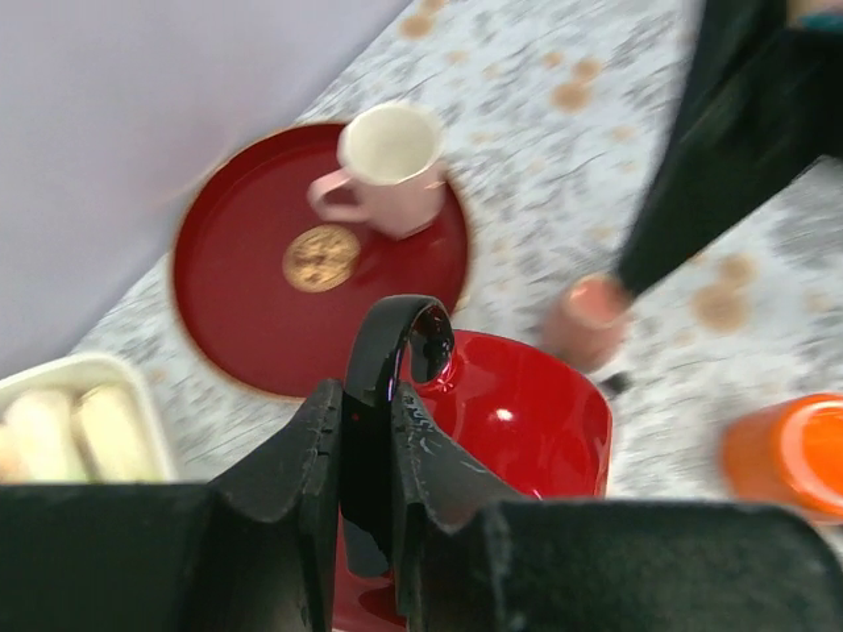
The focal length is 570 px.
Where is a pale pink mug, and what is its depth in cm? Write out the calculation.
Position in the image: (391, 141)
Edges: (368, 225), (401, 101)
Span in pixels = √((401 − 368)² + (225 − 101)²) = 128 px
Actual span ≈ 11.0 cm
Distance from the camera = focal length × actual span / span in pixels = 570 × 11.0 / 128 = 49.0 cm
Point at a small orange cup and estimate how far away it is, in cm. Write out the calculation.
Position in the image: (814, 450)
Edges: (807, 396), (824, 524)
Span in pixels = √((824 − 807)² + (524 − 396)²) = 129 px
Actual span ≈ 8.3 cm
Distance from the camera = focal length × actual span / span in pixels = 570 × 8.3 / 129 = 36.7 cm
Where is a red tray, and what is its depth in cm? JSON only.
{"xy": [270, 329], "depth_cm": 54.9}
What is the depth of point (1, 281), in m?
0.485
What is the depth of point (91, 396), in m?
0.496
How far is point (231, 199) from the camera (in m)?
0.609
